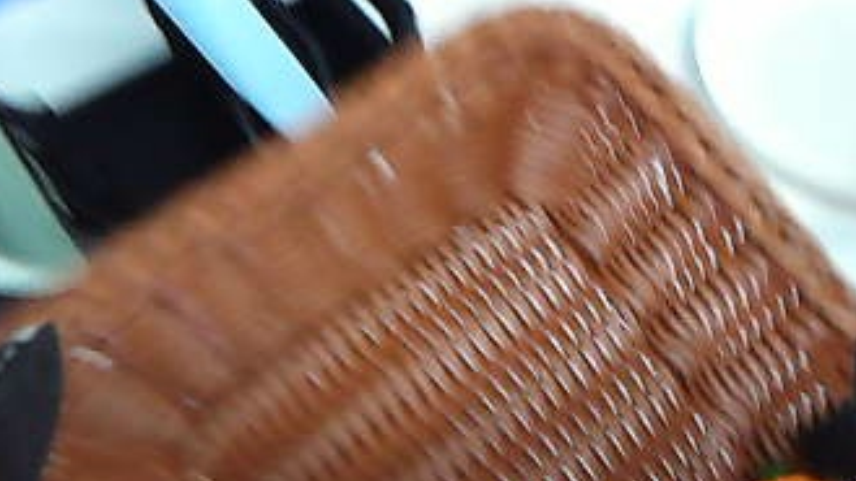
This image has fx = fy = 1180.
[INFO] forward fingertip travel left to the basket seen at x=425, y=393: 23.4 cm
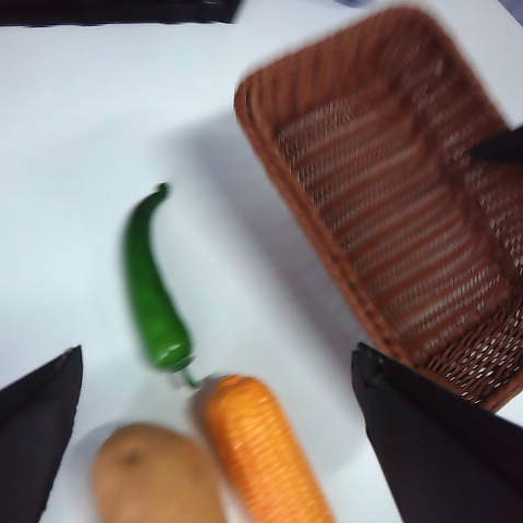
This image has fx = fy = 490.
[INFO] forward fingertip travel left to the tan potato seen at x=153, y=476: 8.0 cm
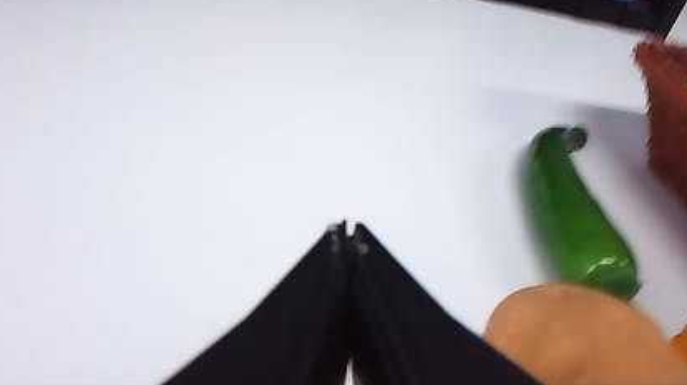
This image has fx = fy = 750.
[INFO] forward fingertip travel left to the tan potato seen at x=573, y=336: 6.4 cm
